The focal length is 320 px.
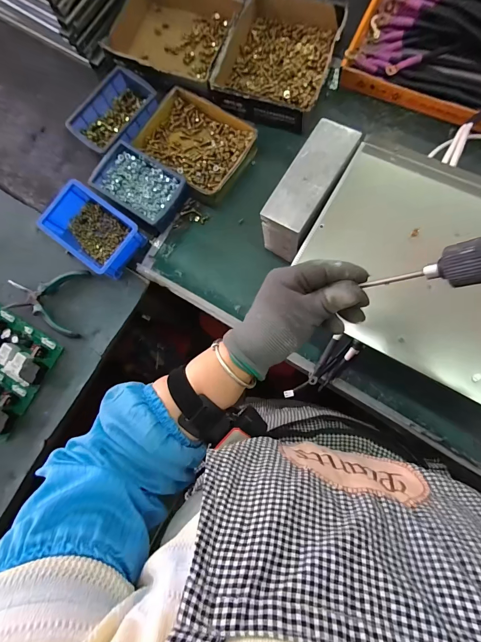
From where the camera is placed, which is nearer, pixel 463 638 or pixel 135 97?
pixel 463 638

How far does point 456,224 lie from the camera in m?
0.39

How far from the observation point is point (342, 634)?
150 mm

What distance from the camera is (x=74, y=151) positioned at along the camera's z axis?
23.06 inches

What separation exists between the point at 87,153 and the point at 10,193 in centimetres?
16.7

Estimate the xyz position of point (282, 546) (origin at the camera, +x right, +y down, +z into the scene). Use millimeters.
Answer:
(24, 128, 181)

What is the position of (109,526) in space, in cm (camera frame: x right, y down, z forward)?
(-9.4, 14.8, 22.8)

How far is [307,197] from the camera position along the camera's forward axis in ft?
1.35

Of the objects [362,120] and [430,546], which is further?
[362,120]

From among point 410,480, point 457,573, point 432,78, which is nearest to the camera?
point 457,573

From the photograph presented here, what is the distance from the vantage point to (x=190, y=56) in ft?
1.94

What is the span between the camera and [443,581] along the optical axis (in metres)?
0.17

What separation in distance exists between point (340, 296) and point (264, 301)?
69 mm

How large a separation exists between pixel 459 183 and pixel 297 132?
272mm

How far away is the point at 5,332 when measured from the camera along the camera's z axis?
52.6 cm

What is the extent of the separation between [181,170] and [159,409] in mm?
426

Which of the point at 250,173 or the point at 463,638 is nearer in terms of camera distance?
the point at 463,638

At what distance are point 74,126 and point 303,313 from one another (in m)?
0.54

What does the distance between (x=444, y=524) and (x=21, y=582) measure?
10.26 inches

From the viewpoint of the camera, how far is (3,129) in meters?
0.62

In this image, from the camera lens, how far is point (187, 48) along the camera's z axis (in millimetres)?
592

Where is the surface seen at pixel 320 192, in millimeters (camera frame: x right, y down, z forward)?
(103, -167, 411)

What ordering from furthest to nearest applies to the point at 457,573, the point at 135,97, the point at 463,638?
the point at 135,97 > the point at 457,573 > the point at 463,638
